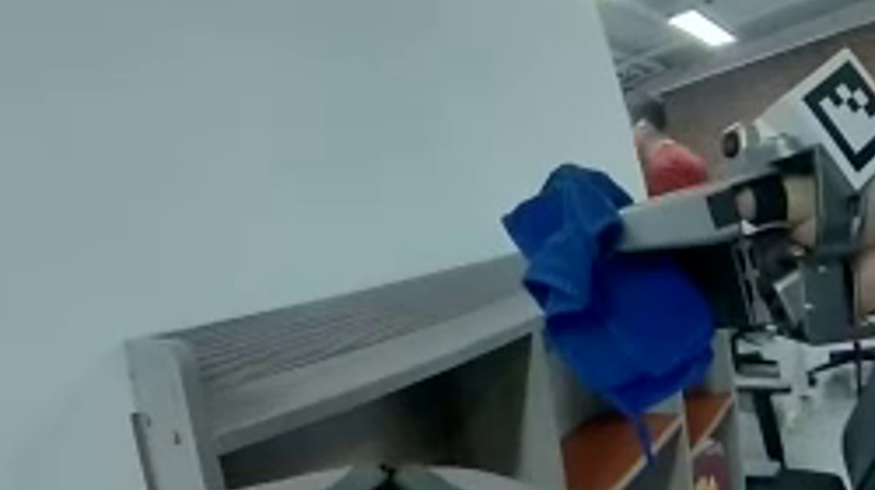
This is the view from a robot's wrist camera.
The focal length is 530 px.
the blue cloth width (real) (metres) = 0.07
